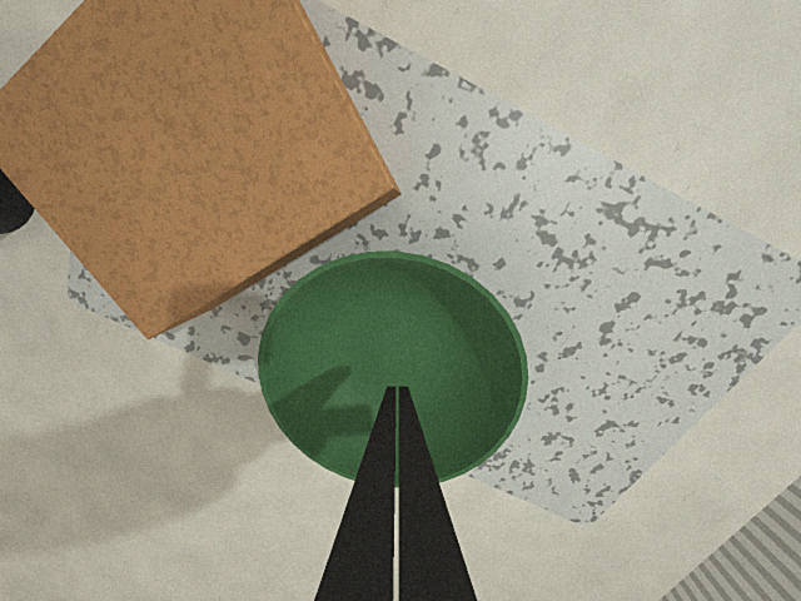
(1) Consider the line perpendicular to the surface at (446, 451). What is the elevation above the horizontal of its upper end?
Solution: Roughly 29°.
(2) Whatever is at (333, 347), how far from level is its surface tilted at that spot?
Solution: Roughly 31°.
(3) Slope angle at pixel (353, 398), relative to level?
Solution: Roughly 36°.
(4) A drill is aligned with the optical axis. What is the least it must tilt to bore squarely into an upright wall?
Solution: Roughly 72°.
